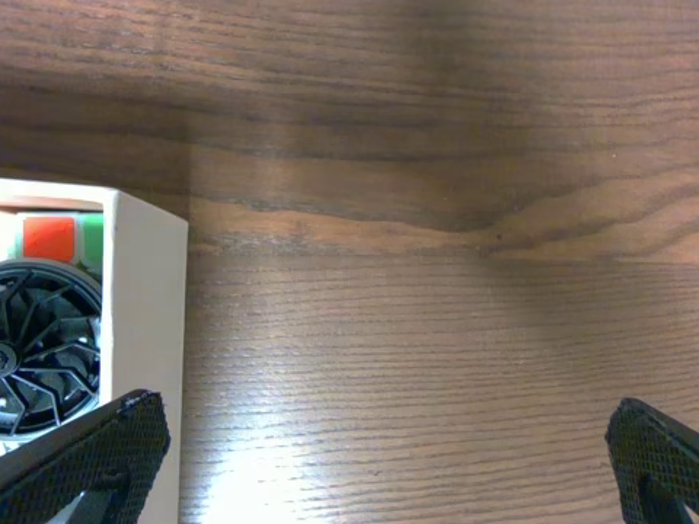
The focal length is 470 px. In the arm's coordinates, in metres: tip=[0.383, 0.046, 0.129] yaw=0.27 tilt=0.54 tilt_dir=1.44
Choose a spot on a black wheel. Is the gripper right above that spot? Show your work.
Black wheel: at (12, 326)
Going straight down, the gripper lands at: (318, 350)
Offset right in the picture ≈ -0.093 m
Offset up in the picture ≈ 0.019 m
Picture right, in the arm's axes = (cos(yaw), sin(yaw)) = (cos(0.27), sin(0.27)) = (0.964, 0.267)
Picture up, in the arm's axes = (-sin(yaw), cos(yaw)) = (-0.267, 0.964)
Move = offset right × picture right + offset up × picture up = -0.093 × (0.964, 0.267) + 0.019 × (-0.267, 0.964) = (-0.095, -0.007) m
New position = tip + move = (0.383, 0.046) + (-0.095, -0.007) = (0.288, 0.039) m
Distance to move = √((-0.095)² + (-0.007)²) = 0.095 m
Lined up (within 0.02 m)? 0.095 ≥ 0.02, so no
